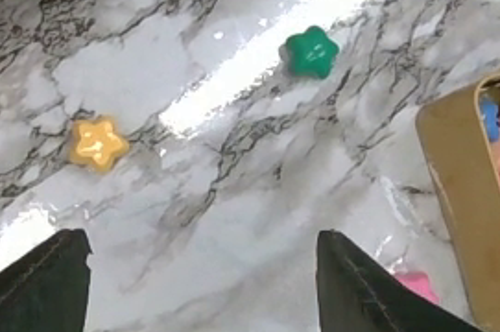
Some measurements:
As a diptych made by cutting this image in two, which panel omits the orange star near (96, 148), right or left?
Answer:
right
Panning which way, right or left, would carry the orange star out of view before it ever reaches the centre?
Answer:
right
